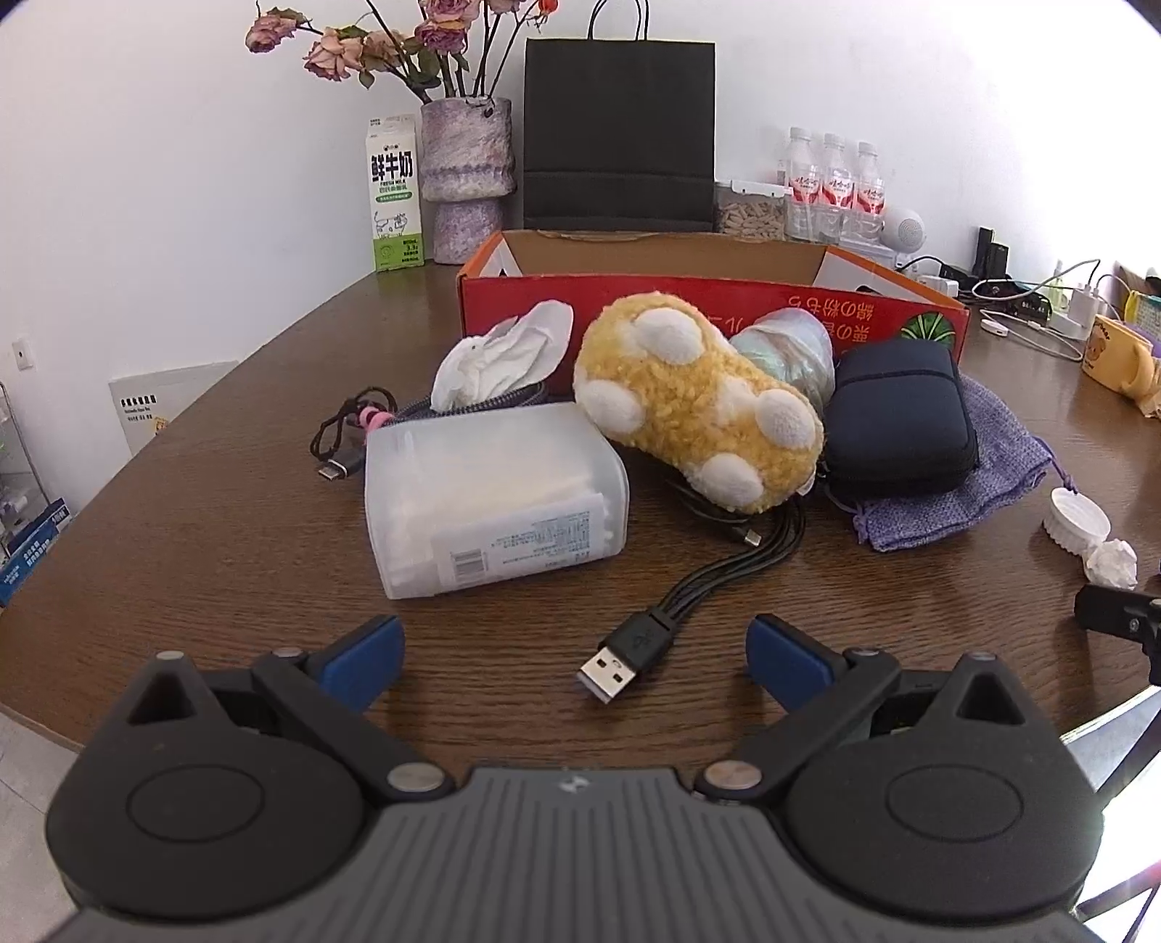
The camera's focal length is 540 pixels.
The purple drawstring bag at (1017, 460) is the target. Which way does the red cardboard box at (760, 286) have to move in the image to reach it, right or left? right
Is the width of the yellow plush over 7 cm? no
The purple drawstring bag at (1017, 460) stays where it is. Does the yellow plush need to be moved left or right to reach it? right
